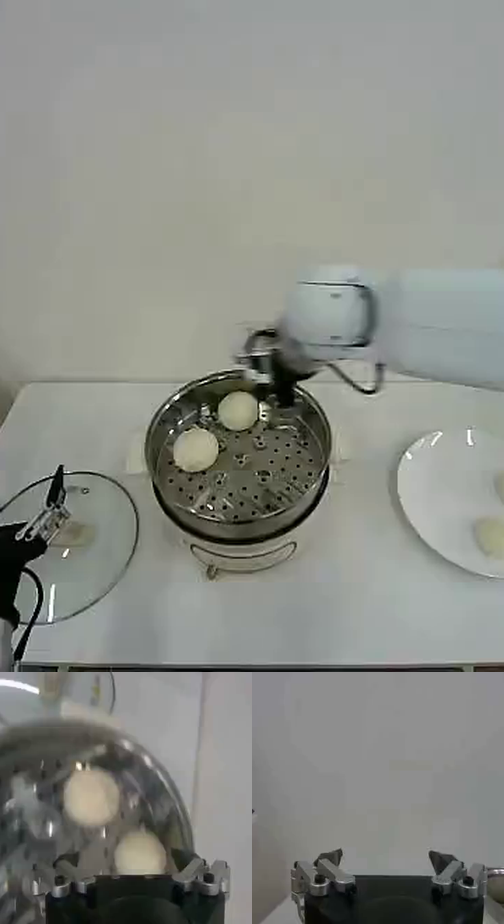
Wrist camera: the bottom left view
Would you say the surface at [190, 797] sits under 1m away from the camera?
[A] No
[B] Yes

[B]

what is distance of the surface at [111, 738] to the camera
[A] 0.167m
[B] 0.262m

[B]

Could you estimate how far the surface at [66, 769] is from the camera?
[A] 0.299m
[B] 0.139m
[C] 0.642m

[A]

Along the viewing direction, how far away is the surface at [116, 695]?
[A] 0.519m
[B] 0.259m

[A]

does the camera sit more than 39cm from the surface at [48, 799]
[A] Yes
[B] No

[B]

